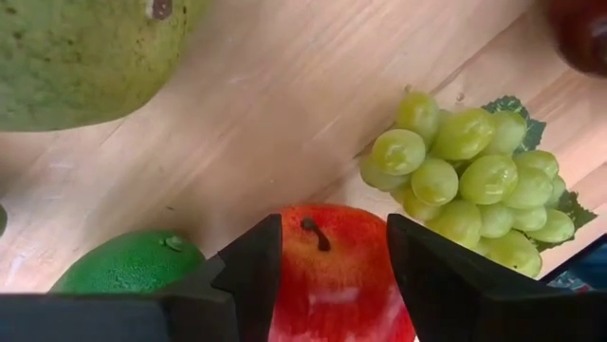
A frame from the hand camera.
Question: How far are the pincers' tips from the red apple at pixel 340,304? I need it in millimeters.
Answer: 27 mm in a straight line.

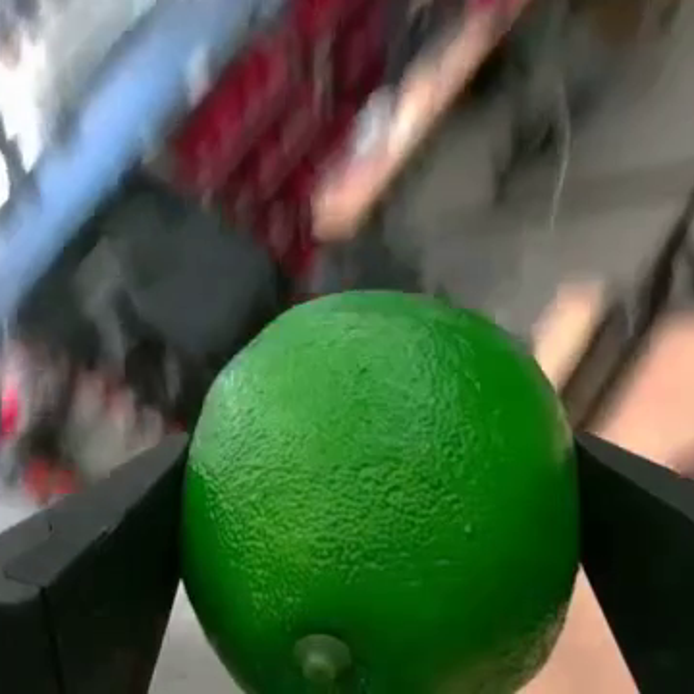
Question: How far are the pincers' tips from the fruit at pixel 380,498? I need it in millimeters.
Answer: 32 mm in a straight line.

